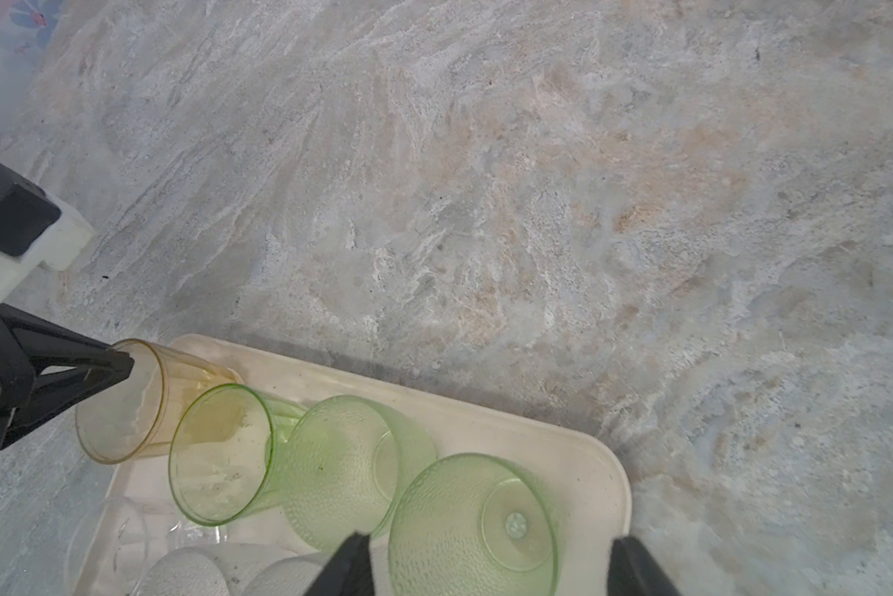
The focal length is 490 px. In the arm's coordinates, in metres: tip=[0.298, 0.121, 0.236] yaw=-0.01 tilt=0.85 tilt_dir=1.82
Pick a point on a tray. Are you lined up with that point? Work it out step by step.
Tray: at (574, 464)
Where the gripper would land if it went straight down: (588, 501)
Error right in the picture ≈ -0.008 m
Error up in the picture ≈ 0.020 m
Picture right, in the arm's axes = (cos(yaw), sin(yaw)) = (cos(-0.01), sin(-0.01)) = (1.000, -0.010)
Picture up, in the arm's axes = (-sin(yaw), cos(yaw)) = (0.010, 1.000)
Move = error right · picture right + error up · picture up = -0.008 · (1.000, -0.010) + 0.020 · (0.010, 1.000) = (-0.008, 0.020) m
New position = tip + move = (0.298, 0.121) + (-0.008, 0.020) = (0.290, 0.141) m
Length of the move = √((-0.008)² + 0.020²) = 0.022 m
Lined up (within 0.02 m)? 0.022 ≥ 0.02, so no
